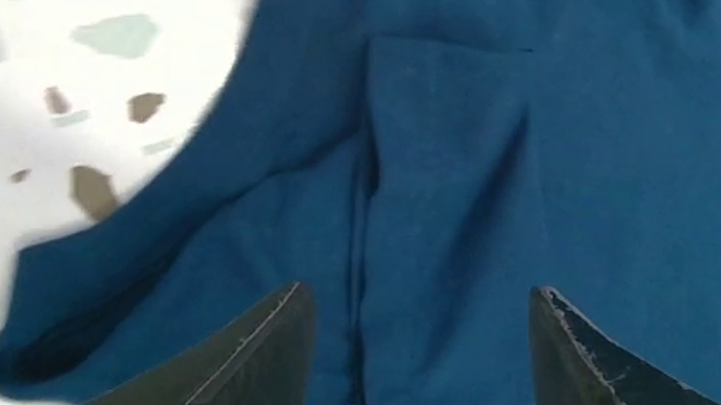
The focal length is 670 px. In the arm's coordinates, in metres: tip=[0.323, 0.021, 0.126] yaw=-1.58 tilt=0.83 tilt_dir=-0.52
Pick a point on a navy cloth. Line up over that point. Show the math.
Navy cloth: pixel (510, 79)
Where the gripper would land: (285, 214)
Error right in the picture ≈ 0.089 m
Error up in the picture ≈ 0.050 m
Picture right, in the arm's axes = (cos(yaw), sin(yaw)) = (cos(-1.58), sin(-1.58)) = (-0.009, -1.000)
Picture up, in the arm's axes = (-sin(yaw), cos(yaw)) = (1.000, -0.009)
Move = error right · picture right + error up · picture up = 0.089 · (-0.009, -1.000) + 0.050 · (1.000, -0.009) = (0.049, -0.089) m
Target = tip + move = (0.323, 0.021) + (0.049, -0.089) = (0.372, -0.068) m
Length of the move = √(0.049² + (-0.089)²) = 0.102 m
Lined up already (within 0.02 m)? 0.102 ≥ 0.02, so no
